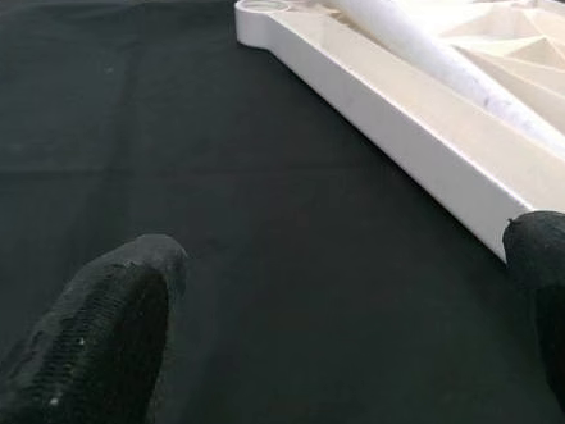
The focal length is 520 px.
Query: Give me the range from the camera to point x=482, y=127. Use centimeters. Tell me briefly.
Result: The estimated depth of point x=482, y=127 from the camera is 25.5 centimeters.
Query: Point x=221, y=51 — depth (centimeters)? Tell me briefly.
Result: Point x=221, y=51 is at a depth of 44.4 centimeters.
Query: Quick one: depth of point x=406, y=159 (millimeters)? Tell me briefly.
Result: Point x=406, y=159 lies at roughly 260 millimeters from the camera.
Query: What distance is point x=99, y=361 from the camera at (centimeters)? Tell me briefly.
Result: Looking through the camera, point x=99, y=361 is about 6.7 centimeters away.
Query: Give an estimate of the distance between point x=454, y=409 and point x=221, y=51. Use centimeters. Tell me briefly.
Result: The real-world distance between point x=454, y=409 and point x=221, y=51 is approximately 35.5 centimeters.
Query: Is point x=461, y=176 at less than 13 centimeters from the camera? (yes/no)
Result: No
